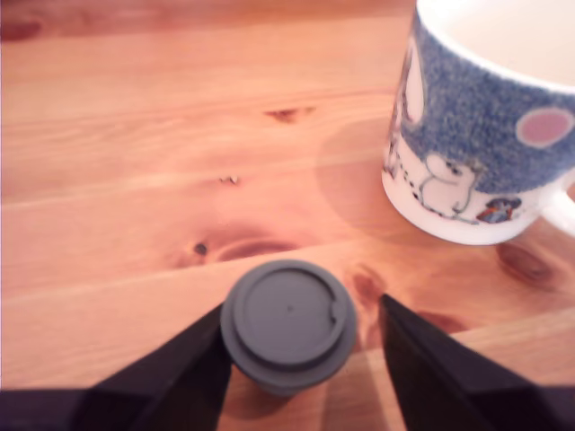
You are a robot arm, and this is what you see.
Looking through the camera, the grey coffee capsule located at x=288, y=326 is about 10 centimetres away.
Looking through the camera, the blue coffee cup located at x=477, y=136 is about 13 centimetres away.
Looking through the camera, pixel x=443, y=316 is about 15 centimetres away.
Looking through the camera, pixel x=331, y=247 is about 17 centimetres away.
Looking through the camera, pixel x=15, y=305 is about 15 centimetres away.
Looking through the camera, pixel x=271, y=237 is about 17 centimetres away.
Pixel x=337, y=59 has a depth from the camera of 26 centimetres.
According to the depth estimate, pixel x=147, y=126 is 21 centimetres from the camera.
